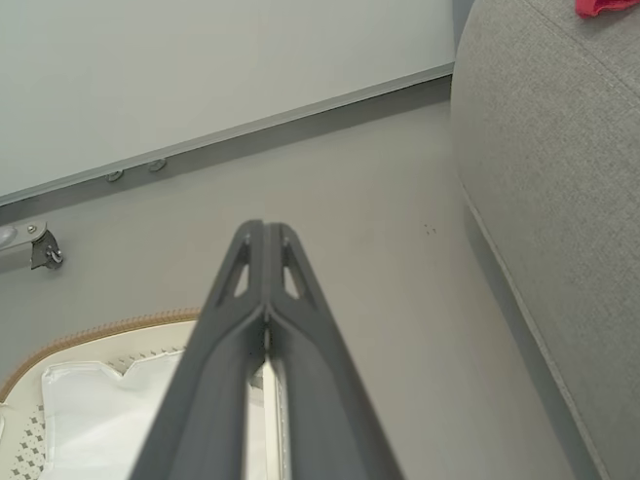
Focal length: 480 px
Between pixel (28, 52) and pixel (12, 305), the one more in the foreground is pixel (28, 52).
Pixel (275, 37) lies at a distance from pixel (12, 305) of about 61 centimeters.
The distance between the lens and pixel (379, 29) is 69 centimeters.
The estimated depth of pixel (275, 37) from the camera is 67 centimeters.
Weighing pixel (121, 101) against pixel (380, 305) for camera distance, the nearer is pixel (380, 305).
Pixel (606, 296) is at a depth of 29 centimeters.
